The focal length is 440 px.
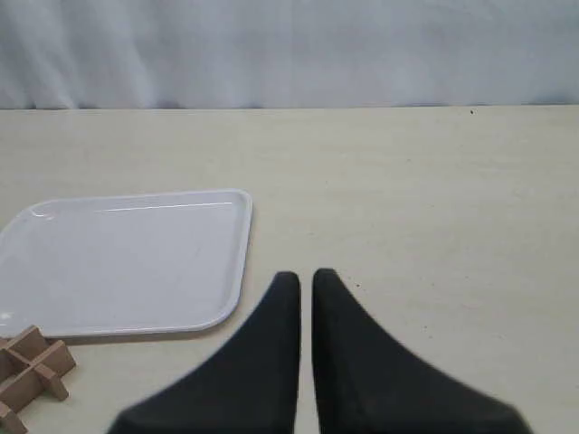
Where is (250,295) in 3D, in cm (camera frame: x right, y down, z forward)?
(-3.2, 8.1, 37.1)

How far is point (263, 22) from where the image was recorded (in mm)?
633

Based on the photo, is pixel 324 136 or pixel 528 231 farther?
pixel 324 136

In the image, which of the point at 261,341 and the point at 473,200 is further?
the point at 473,200

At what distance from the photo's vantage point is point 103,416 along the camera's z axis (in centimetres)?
29.3

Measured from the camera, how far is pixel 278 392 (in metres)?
0.061

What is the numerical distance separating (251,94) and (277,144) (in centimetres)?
14.2

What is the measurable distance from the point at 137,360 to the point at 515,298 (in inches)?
11.42

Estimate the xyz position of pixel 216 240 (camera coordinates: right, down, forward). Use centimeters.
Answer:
(-6.9, 4.1, 43.1)

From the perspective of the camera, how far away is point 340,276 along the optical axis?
0.384 m

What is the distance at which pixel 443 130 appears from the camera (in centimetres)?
59.7

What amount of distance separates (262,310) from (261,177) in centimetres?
43.9

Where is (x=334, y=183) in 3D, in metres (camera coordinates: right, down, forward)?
(0.052, -0.016, 0.507)

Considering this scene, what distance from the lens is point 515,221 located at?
0.431 metres

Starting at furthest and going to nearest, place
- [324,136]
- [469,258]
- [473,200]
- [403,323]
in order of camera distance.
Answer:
[324,136]
[473,200]
[469,258]
[403,323]

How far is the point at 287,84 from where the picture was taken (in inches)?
26.88

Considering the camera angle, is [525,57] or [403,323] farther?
[525,57]

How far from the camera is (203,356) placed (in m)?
0.325

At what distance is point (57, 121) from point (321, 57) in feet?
1.417

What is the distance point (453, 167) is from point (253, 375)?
496 millimetres

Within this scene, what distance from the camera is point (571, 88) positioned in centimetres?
62.3

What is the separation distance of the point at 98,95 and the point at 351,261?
55.4cm

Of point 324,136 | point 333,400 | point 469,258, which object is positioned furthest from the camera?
point 324,136
